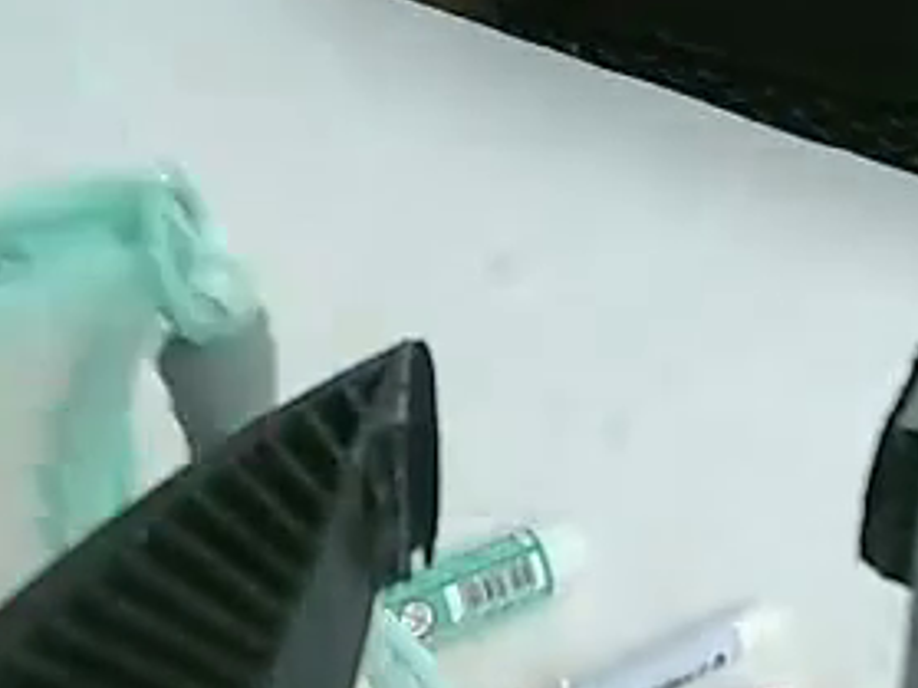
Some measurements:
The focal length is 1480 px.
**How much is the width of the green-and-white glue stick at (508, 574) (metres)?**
I'd put it at 0.021 m.

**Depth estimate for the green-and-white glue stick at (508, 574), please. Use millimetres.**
Its depth is about 396 mm.

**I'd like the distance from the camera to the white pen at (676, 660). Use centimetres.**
I'd say 39.3 cm.

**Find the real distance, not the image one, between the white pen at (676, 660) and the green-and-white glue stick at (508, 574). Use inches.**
Looks like 1.9 in.

